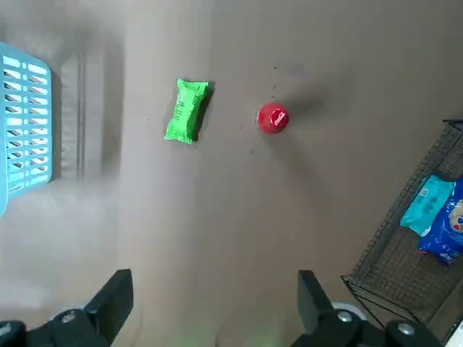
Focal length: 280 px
Q: The green snack located at (186,110) — how much sideways and how much up or down to line up?
A: That's 3.2 inches left and 5.2 inches up.
Q: Teleop check — nudging the hand 30 inches forward, would it still be short of the green snack located at (186,110)?
A: no
